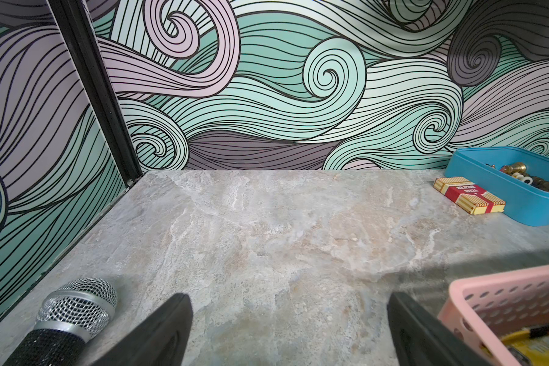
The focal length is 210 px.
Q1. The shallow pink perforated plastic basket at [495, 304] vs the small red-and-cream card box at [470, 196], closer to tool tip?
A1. Closest is the shallow pink perforated plastic basket.

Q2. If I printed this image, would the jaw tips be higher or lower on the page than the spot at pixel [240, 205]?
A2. In the image, the jaw tips appear lower than the spot at pixel [240, 205].

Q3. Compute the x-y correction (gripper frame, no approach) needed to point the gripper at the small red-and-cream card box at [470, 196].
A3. The alignment correction needed for the small red-and-cream card box at [470, 196] in gripper coordinates is 34.0 cm right and 10.1 cm down.

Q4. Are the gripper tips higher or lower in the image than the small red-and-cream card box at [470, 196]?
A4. In the image, the gripper tips appear lower than the small red-and-cream card box at [470, 196].

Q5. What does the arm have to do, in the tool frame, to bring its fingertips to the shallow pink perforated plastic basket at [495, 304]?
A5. Shift 17.9 cm right, 7.8 cm down and 5.3 cm forward.

